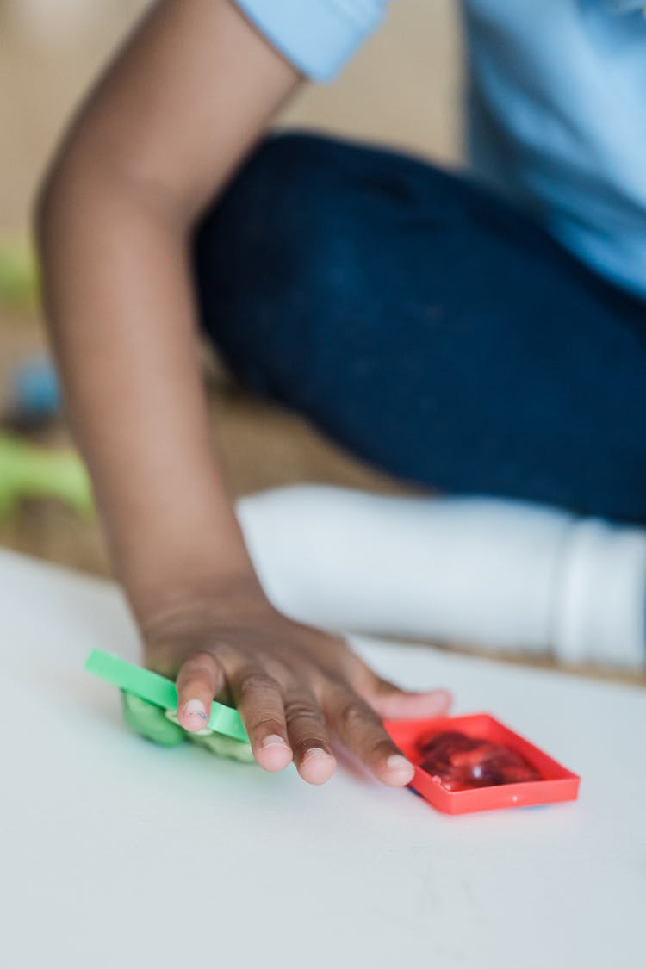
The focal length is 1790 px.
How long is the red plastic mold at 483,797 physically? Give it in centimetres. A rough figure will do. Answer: About 7cm.
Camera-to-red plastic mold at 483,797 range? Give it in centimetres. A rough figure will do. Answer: About 63cm.
